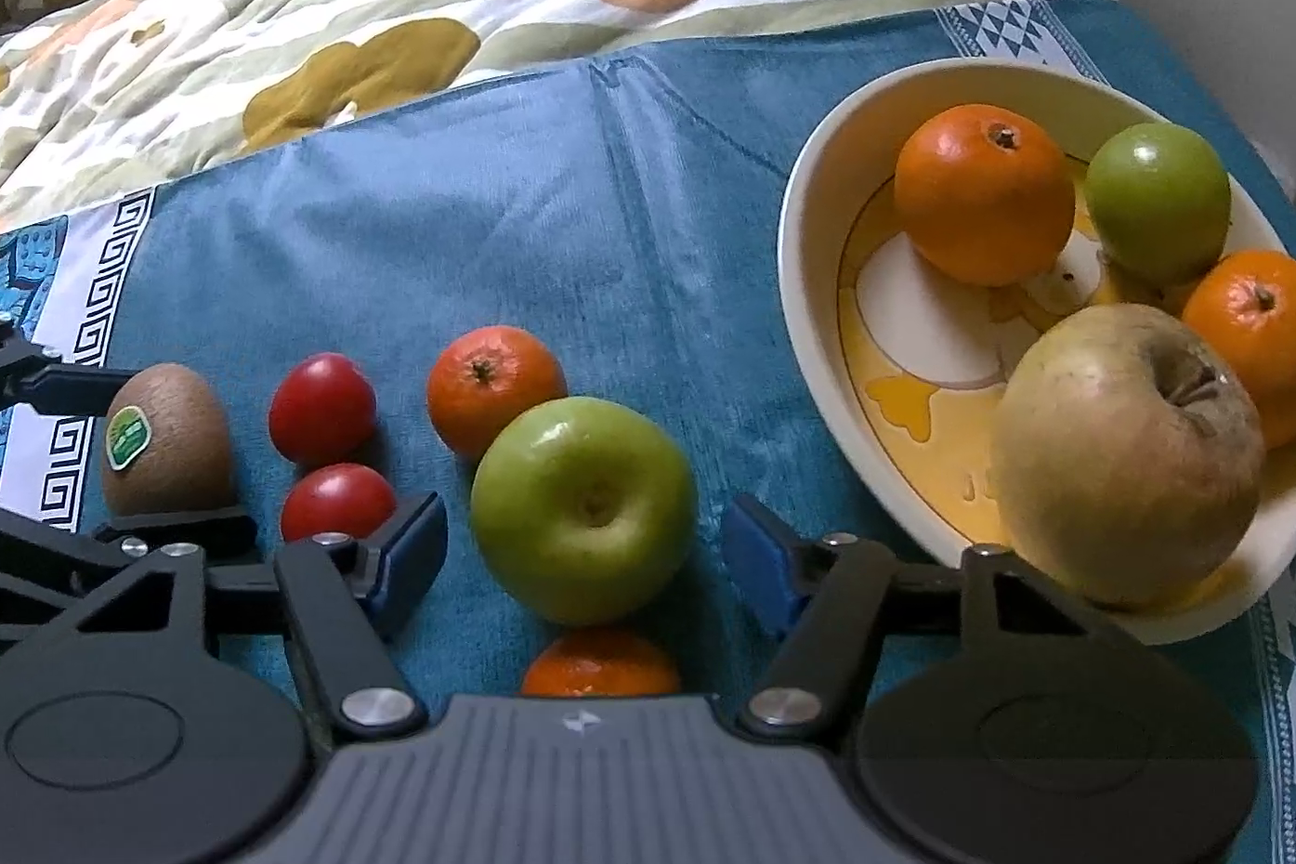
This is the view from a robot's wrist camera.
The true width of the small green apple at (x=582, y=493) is 43 millimetres.
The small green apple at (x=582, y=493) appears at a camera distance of 126 millimetres.
